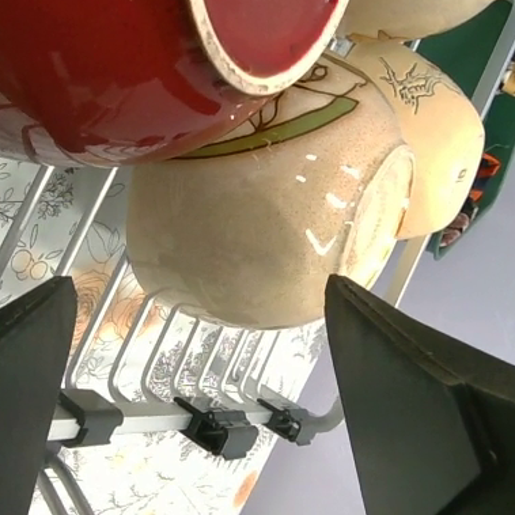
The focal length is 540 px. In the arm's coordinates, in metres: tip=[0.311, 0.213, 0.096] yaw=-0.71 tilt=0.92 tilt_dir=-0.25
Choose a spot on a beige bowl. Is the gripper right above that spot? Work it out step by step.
Beige bowl: pixel (243, 223)
Where the gripper would land: (133, 255)
Gap right in the image ≈ 0.017 m
Gap up in the image ≈ 0.014 m
Image right, in the arm's axes = (cos(yaw), sin(yaw)) = (cos(-0.71), sin(-0.71)) = (0.758, -0.652)
Image up, in the arm's axes = (-sin(yaw), cos(yaw)) = (0.652, 0.758)
Move = gap right × image right + gap up × image up = 0.017 × (0.758, -0.652) + 0.014 × (0.652, 0.758) = (0.022, 0.000) m
Target = tip + move = (0.311, 0.213) + (0.022, 0.000) = (0.333, 0.213) m
Length of the move = √(0.022² + 0.000²) = 0.022 m
Lined up (within 0.02 m)? 0.022 ≥ 0.02, so no
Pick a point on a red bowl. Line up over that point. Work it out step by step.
Red bowl: pixel (101, 26)
Where the gripper would land: (133, 255)
Gap right in the image ≈ -0.042 m
Gap up in the image ≈ 0.077 m
Image right, in the arm's axes = (cos(yaw), sin(yaw)) = (cos(-0.71), sin(-0.71)) = (0.758, -0.652)
Image up, in the arm's axes = (-sin(yaw), cos(yaw)) = (0.652, 0.758)
Move = gap right × image right + gap up × image up = -0.042 × (0.758, -0.652) + 0.077 × (0.652, 0.758) = (0.018, 0.086) m
Target = tip + move = (0.311, 0.213) + (0.018, 0.086) = (0.329, 0.299) m
Length of the move = √(0.018² + 0.086²) = 0.088 m
Lined up before moving (within 0.02 m)? 0.088 ≥ 0.02, so no
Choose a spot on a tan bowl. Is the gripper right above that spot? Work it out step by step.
Tan bowl: pixel (442, 125)
Where the gripper would land: (133, 255)
Gap right in the image ≈ 0.158 m
Gap up in the image ≈ 0.008 m
Image right, in the arm's axes = (cos(yaw), sin(yaw)) = (cos(-0.71), sin(-0.71)) = (0.758, -0.652)
Image up, in the arm's axes = (-sin(yaw), cos(yaw)) = (0.652, 0.758)
Move = gap right × image right + gap up × image up = 0.158 × (0.758, -0.652) + 0.008 × (0.652, 0.758) = (0.125, -0.097) m
Target = tip + move = (0.311, 0.213) + (0.125, -0.097) = (0.436, 0.116) m
Length of the move = √(0.125² + (-0.097)²) = 0.158 m
Lined up (within 0.02 m)? 0.158 ≥ 0.02, so no
